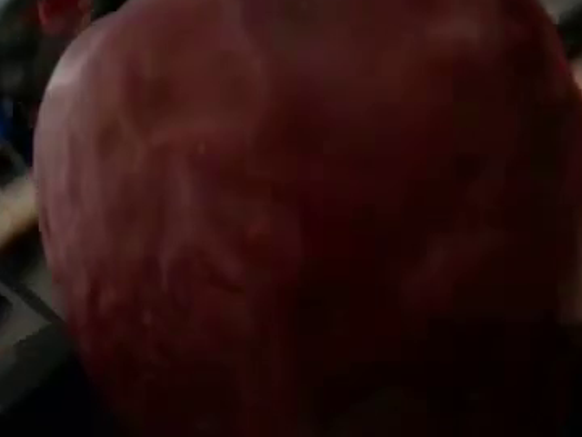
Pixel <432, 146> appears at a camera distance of 61 mm.
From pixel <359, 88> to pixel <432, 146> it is 11 mm.
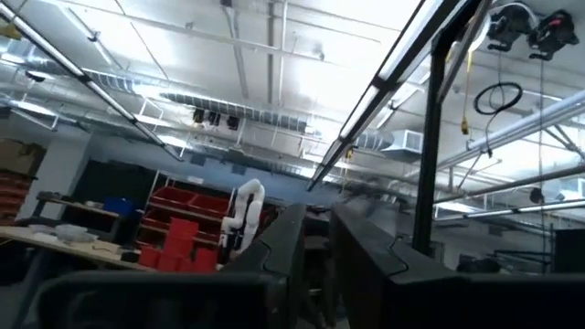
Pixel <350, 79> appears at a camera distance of 3218 mm.
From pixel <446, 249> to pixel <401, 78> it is 3854 mm.
